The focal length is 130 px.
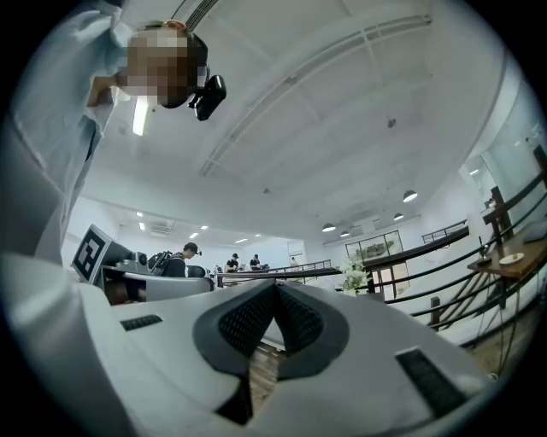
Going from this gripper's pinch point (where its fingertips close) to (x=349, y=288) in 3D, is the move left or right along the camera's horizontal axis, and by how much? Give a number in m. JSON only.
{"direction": "right", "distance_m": 0.423}

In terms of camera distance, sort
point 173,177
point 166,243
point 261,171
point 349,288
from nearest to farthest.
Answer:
point 349,288, point 173,177, point 261,171, point 166,243

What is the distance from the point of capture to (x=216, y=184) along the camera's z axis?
3428mm

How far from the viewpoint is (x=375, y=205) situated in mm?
5625

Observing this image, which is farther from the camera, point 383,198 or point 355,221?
point 355,221

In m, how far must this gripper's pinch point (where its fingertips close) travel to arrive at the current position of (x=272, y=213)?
4.67

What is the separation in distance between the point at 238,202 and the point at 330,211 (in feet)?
14.94

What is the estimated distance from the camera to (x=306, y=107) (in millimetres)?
2018

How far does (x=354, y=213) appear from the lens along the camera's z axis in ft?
20.99

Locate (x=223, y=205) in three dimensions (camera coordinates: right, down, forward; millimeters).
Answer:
(-1444, -299, 3504)

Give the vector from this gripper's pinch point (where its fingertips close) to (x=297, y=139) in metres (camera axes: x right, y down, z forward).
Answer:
(0.523, -1.823, 2.616)

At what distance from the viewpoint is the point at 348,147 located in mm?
2933

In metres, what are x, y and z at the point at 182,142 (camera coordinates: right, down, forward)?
(-1.993, -1.580, 2.233)

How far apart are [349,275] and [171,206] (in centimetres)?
343.7

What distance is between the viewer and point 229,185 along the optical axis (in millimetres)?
3717

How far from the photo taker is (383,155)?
307.0 cm

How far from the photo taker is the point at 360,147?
2902mm

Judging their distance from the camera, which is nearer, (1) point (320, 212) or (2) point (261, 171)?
(2) point (261, 171)

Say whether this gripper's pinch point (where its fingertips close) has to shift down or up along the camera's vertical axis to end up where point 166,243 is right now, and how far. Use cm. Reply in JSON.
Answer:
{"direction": "down", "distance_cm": 147.9}

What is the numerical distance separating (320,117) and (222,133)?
198.0 cm

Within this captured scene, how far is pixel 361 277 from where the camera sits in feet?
1.94

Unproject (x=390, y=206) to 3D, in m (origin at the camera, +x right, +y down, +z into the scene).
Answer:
(6.154, -0.518, 5.549)

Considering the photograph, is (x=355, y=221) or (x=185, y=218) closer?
(x=185, y=218)

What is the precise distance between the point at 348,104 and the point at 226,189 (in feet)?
12.01

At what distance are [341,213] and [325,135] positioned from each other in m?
4.84

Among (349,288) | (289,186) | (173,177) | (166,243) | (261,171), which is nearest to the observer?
(349,288)

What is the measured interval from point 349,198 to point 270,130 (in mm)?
4430
